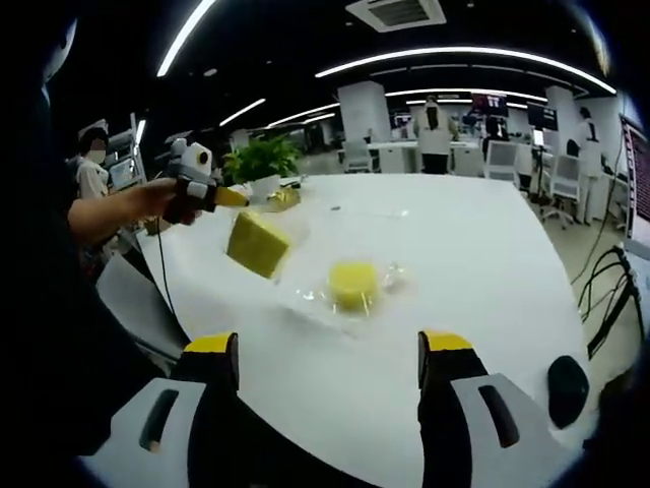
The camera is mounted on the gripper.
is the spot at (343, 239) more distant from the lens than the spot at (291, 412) Yes.
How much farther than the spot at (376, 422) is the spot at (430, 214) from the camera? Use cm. 43 cm.
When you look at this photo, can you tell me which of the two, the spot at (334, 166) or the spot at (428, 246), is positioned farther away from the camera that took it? The spot at (334, 166).
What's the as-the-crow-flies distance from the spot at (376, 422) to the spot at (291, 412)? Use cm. 10 cm.
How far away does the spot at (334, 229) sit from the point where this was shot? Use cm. 62 cm.
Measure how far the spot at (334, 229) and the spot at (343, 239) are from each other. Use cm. 8 cm.
